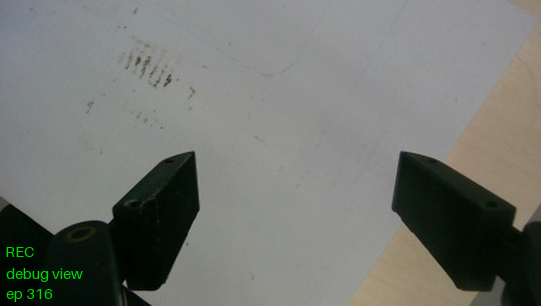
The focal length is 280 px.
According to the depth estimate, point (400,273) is 314 mm from the camera.
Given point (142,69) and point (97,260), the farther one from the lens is point (142,69).
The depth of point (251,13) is 318 mm.
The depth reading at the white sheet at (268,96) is 315 mm.
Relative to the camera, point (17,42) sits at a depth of 348 mm.
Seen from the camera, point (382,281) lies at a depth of 316 mm.
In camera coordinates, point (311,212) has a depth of 309 mm.
